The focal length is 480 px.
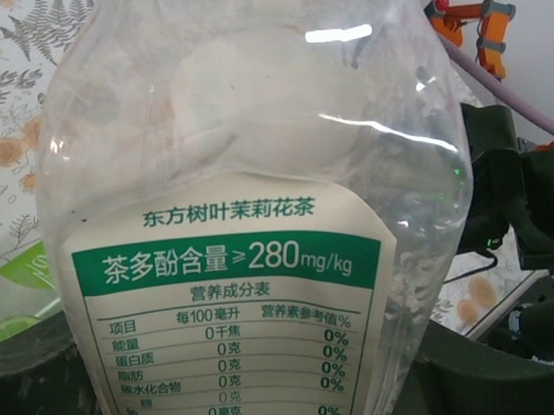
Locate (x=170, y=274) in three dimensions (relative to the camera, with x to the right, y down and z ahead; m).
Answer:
(-0.014, 0.009, 0.063)

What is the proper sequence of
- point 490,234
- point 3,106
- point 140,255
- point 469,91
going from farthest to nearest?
point 469,91
point 3,106
point 490,234
point 140,255

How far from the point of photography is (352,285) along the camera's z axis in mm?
67

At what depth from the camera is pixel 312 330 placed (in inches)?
2.77

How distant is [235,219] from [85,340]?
0.099 feet

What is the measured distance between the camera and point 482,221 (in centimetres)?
33.5

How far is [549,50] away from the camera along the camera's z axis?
73.9 cm

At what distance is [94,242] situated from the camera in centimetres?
6.0

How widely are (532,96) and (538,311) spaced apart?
0.396 meters

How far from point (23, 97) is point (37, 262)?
199mm

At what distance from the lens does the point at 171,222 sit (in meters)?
0.060

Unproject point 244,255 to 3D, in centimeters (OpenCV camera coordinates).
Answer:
(-0.4, 0.6, 6.3)

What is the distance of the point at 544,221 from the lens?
32.3cm

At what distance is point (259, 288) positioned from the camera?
66 mm

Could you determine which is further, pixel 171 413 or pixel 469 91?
pixel 469 91

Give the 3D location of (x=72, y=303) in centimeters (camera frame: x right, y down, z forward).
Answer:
(-2.9, 1.4, 6.5)

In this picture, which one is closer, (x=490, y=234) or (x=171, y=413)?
(x=171, y=413)

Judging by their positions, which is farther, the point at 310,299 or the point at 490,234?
the point at 490,234

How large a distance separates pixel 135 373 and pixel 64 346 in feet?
0.043

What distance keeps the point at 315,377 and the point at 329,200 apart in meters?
0.030

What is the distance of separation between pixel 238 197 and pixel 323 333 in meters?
0.025

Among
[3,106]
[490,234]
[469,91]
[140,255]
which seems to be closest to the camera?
[140,255]

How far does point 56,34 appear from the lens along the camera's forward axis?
1.586 ft
